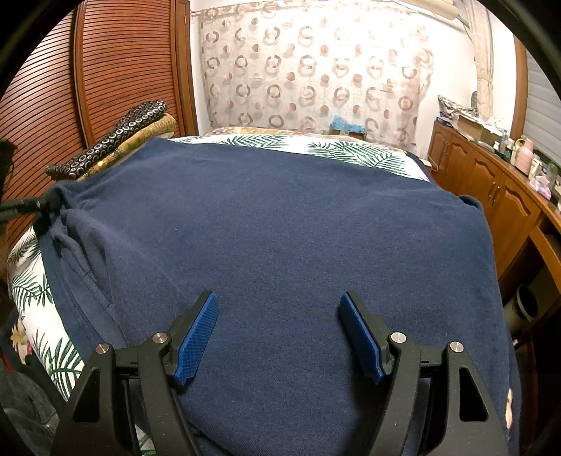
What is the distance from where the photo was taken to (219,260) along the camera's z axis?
0.14m

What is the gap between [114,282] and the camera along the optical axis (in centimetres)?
11.5

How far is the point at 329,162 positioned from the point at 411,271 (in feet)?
0.48

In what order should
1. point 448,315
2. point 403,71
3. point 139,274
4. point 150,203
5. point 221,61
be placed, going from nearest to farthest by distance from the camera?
point 448,315 → point 139,274 → point 150,203 → point 403,71 → point 221,61

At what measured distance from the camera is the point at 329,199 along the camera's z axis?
0.18m

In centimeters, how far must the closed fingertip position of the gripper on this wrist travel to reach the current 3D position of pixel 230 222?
6.9

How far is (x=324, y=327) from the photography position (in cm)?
10.4

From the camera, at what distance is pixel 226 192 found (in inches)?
7.42

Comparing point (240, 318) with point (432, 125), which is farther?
point (432, 125)

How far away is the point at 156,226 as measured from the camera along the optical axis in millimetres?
159

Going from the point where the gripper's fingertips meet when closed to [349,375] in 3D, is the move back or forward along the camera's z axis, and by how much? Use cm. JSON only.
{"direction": "back", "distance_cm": 4.5}

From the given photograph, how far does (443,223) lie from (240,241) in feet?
0.55

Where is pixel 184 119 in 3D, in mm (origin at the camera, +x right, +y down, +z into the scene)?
(-590, -722, 1113)

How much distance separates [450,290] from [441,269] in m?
0.02

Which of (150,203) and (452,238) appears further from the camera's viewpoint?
(150,203)

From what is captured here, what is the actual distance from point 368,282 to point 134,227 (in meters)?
0.18

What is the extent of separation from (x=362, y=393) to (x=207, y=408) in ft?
0.23

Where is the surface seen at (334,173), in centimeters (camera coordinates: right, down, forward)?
(5.3, -6.5, 21.0)

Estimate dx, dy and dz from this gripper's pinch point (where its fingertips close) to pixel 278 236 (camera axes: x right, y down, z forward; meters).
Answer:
(-0.003, -0.037, 0.020)

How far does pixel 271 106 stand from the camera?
191.8 centimetres

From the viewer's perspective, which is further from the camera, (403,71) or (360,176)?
(403,71)

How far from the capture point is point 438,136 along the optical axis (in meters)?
1.51

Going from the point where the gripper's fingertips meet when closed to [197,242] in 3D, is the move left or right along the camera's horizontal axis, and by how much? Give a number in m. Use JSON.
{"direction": "left", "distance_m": 0.060}

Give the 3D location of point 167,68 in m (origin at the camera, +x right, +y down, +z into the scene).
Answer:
(-0.626, -0.930, 0.809)

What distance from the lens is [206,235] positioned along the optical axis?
15.2cm

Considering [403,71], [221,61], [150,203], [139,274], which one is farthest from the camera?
[221,61]

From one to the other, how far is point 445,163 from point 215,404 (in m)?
2.11
